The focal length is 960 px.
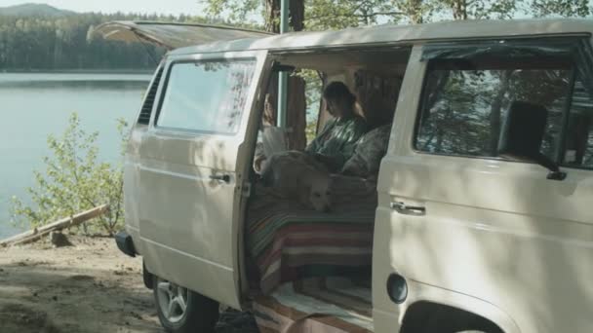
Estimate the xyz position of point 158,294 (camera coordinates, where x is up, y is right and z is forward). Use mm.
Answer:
(-957, -1030, 7160)

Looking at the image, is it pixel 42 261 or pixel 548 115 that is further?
pixel 42 261

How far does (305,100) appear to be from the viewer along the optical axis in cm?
1416

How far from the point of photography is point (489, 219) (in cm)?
393

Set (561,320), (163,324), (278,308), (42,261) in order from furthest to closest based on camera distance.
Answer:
1. (42,261)
2. (163,324)
3. (278,308)
4. (561,320)

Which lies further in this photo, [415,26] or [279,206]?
[279,206]

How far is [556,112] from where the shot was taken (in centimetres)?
384

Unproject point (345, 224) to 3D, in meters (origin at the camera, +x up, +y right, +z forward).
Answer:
(-0.36, 0.30, 5.93)

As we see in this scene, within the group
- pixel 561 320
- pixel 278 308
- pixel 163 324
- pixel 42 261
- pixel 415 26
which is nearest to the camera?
pixel 561 320

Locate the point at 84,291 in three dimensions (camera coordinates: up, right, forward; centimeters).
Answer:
(-114, -194, 877)

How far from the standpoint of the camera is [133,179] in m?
7.07

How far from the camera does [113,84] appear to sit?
4456cm

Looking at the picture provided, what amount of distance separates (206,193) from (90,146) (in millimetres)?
12133

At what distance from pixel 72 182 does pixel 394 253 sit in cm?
1365

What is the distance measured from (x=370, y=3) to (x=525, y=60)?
13.1 meters

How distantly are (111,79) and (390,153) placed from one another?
39394 millimetres

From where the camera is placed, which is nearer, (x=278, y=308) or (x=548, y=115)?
(x=548, y=115)

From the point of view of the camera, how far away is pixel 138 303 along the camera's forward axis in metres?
8.40

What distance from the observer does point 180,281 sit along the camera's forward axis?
257 inches

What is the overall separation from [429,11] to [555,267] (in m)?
11.6

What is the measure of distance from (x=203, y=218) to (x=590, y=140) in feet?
9.58

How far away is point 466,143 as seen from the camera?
418 cm

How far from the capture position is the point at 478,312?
12.9 feet
